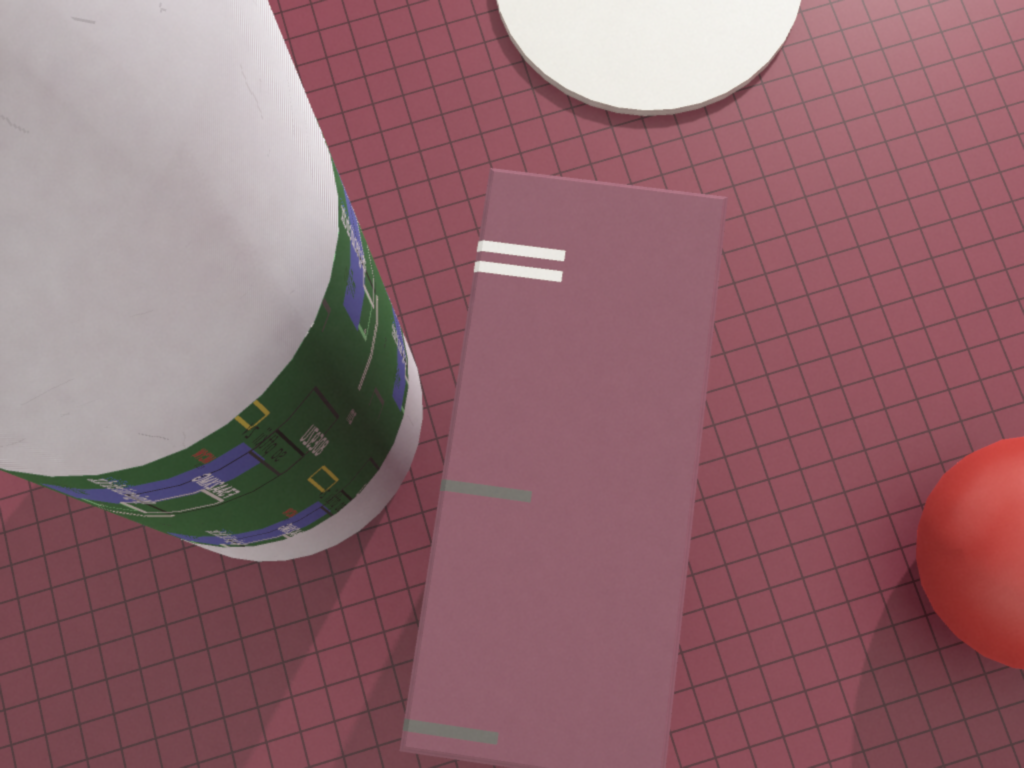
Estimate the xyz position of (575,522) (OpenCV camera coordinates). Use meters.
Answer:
(0.009, 0.020, 0.182)

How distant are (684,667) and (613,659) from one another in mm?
180

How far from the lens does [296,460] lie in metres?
0.257

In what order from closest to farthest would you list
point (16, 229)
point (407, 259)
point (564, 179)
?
point (16, 229)
point (564, 179)
point (407, 259)

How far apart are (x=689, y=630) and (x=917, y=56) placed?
0.191m

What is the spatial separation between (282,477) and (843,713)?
17.8cm

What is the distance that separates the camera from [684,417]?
18.5cm

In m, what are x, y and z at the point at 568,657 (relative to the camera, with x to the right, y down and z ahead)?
(0.008, 0.039, 0.178)

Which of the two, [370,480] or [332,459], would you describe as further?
[370,480]

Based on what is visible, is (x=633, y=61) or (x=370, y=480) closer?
(x=370, y=480)

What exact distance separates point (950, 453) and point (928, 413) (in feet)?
0.043

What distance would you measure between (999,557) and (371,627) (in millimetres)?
168

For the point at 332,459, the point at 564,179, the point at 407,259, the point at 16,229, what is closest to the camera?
the point at 16,229

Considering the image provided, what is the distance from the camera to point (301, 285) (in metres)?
0.200

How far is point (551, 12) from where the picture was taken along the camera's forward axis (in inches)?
15.45

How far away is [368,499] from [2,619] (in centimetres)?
11.4

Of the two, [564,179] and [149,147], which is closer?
[149,147]

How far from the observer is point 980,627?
0.312m

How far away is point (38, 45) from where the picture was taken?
4.80 inches

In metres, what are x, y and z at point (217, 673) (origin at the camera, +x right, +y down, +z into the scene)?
(-0.083, 0.081, 0.353)

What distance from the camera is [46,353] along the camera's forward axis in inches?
5.88

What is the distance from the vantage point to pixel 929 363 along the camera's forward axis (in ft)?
1.207

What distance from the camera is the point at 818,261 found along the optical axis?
1.233 feet
